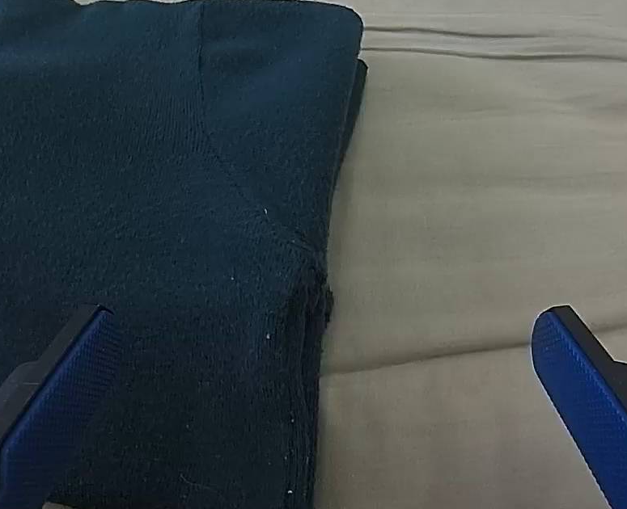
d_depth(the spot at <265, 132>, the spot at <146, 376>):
3 cm
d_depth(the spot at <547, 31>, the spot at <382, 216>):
4 cm
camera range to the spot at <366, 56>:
19 cm
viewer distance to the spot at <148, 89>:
17 cm
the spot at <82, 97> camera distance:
17 cm
